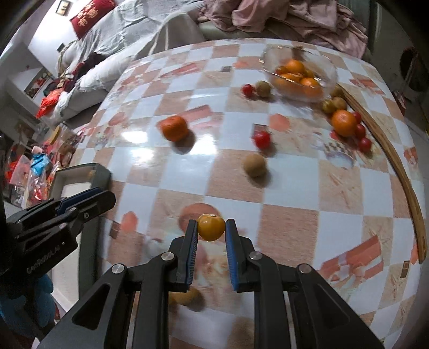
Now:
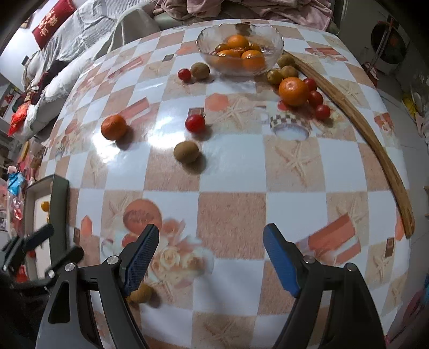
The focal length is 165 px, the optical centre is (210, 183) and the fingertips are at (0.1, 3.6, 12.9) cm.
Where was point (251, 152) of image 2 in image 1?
[309, 174]
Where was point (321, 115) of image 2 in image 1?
[364, 147]
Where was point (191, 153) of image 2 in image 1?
[259, 168]
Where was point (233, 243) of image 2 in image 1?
[288, 253]
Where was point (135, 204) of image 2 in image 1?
[194, 207]
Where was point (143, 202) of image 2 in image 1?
[203, 206]
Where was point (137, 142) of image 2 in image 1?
[199, 147]
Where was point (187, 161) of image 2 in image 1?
[254, 174]
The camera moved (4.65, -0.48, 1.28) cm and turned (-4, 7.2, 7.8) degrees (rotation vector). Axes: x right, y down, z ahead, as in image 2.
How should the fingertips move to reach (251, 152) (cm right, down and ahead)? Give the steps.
In image 1: (309, 174)
Lens distortion: too large to triangulate
Depth by eye ≈ 16.4 cm
Right of the camera = (x - centre x) * depth / focal length = (251 - 210) * 16.4 / 165 = 4.1 cm
Down from the camera = (y - centre y) * depth / focal length = (152 - 183) * 16.4 / 165 = -3.1 cm
Offset = (right, down, depth) - fingertips = (4.1, -3.1, 16.4) - (0.1, 3.6, 12.9) = (4.0, -6.7, 3.5) cm
Between the fingers? no
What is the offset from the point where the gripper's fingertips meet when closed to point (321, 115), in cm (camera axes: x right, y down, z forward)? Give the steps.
In image 1: (364, 147)
Lens distortion: too large to triangulate
Depth by eye ≈ 14.9 cm
Right of the camera ≈ 13.0 cm
Down from the camera ≈ -8.0 cm
Offset = (right, down, depth) - fingertips = (13.0, -8.0, 14.9) - (0.1, 3.6, 12.9) = (12.9, -11.6, 2.0) cm
Between the fingers? no
